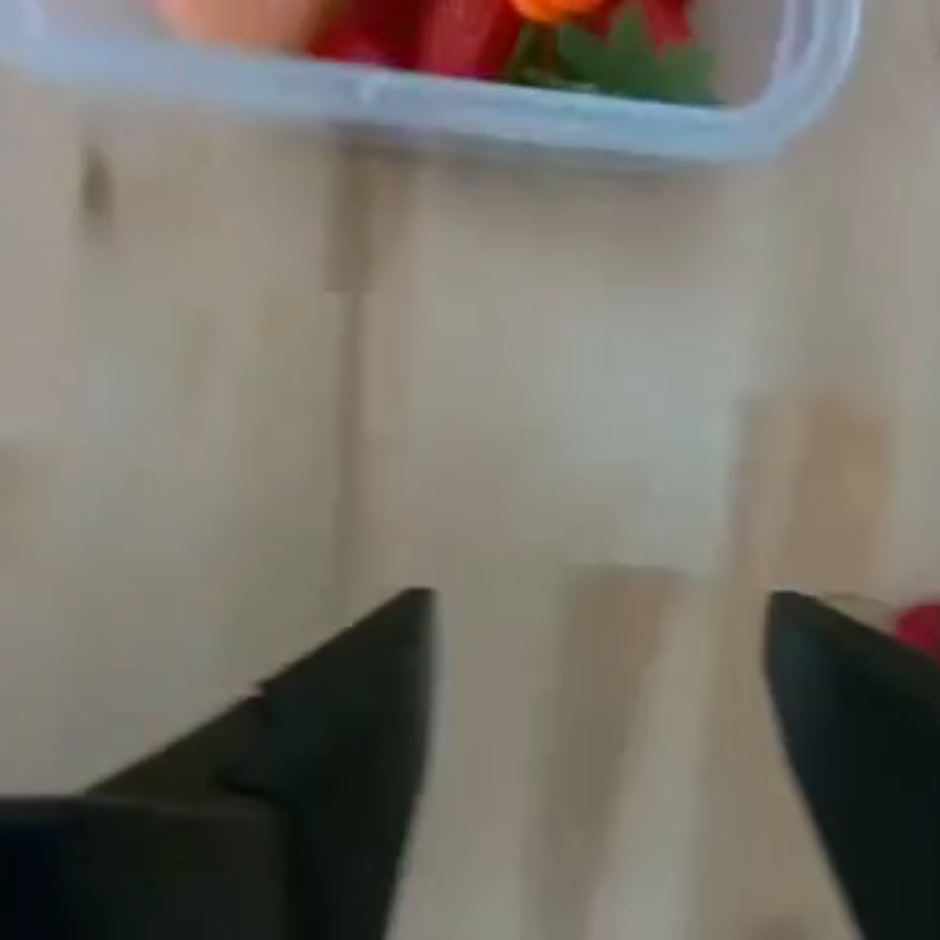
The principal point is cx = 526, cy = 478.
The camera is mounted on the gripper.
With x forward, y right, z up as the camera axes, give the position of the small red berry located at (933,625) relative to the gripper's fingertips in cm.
[12.6, 10.4, -2.2]
